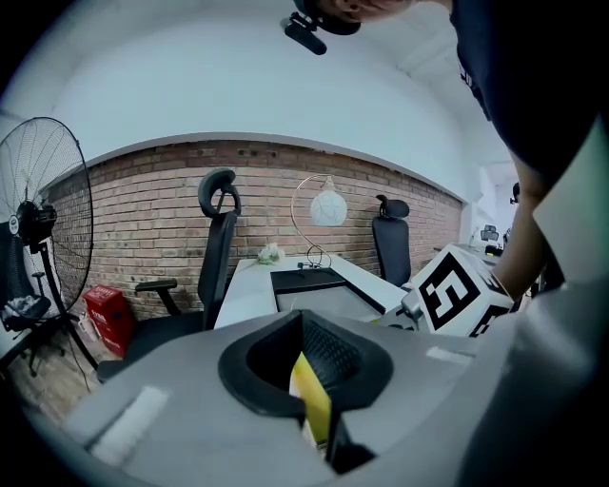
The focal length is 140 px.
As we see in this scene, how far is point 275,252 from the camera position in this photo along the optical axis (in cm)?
76.3

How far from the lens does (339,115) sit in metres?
0.736

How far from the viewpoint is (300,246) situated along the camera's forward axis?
928 millimetres

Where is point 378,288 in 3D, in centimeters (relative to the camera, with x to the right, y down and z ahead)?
(31.0, 18.8, 51.9)

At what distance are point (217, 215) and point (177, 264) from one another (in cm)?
62.7

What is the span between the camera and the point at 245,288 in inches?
18.50

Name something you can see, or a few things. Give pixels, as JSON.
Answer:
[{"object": "thin yellow tray wall", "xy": [309, 400]}]

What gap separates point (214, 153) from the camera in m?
0.693

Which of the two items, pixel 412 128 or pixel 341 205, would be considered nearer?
pixel 341 205

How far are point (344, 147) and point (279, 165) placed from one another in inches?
16.59

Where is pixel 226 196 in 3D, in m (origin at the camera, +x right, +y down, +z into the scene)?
(-0.425, -0.262, 0.758)

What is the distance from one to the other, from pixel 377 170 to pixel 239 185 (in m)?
1.042

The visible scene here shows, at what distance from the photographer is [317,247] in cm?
96.4

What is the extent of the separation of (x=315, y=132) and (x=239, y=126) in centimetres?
42.2

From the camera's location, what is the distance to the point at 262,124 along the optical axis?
2.059 feet

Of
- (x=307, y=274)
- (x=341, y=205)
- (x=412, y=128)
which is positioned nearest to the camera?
(x=307, y=274)

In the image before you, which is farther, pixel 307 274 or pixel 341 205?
pixel 341 205

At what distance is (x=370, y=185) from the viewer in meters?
1.024
